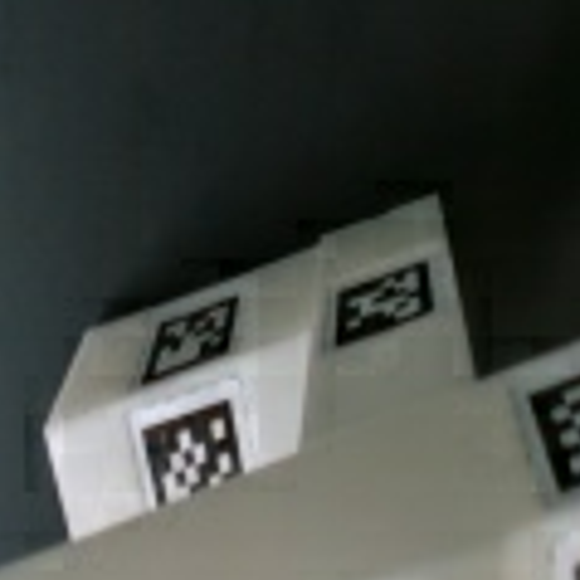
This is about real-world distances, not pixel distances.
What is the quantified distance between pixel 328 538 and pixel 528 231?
0.106 meters

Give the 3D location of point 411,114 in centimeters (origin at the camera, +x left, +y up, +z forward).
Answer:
(-3.0, 2.4, 18.7)

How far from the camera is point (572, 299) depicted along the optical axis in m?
0.191

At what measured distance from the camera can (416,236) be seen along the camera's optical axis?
171 millimetres

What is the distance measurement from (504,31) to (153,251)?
0.091 m

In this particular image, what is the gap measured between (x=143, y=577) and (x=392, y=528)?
36 millimetres

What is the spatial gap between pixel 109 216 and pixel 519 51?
103 millimetres

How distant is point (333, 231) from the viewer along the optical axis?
0.626ft

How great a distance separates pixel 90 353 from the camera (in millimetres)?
186

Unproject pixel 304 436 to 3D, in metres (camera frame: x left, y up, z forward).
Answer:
(-0.002, -0.014, 0.126)

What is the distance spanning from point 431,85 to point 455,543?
0.103 metres

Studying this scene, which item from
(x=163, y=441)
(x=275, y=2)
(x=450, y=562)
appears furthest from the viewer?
(x=275, y=2)

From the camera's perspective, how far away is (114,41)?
0.190 metres

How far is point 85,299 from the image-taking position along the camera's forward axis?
20.2 cm

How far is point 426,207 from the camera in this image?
7.11 inches

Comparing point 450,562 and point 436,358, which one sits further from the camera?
point 436,358

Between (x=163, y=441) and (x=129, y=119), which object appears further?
(x=129, y=119)

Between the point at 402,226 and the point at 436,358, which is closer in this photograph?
the point at 436,358

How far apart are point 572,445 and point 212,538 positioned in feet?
0.168

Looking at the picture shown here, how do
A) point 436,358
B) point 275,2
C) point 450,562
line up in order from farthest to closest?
point 275,2 > point 436,358 > point 450,562

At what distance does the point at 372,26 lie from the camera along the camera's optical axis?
18.4 centimetres

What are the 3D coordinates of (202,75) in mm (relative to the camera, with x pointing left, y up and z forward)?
(21, 29, 190)

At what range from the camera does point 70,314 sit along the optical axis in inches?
7.98
